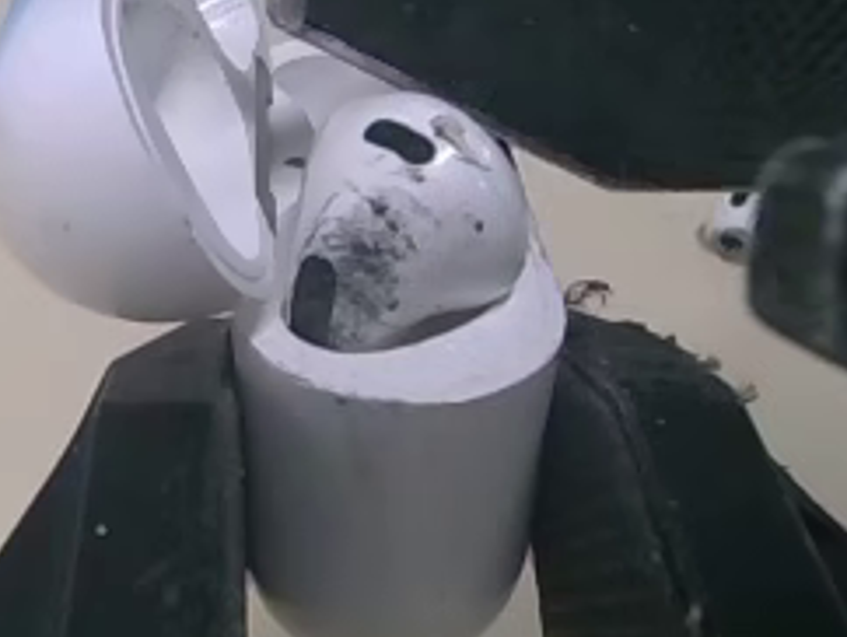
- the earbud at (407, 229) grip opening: 0.5 inches
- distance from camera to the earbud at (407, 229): 3.0 inches
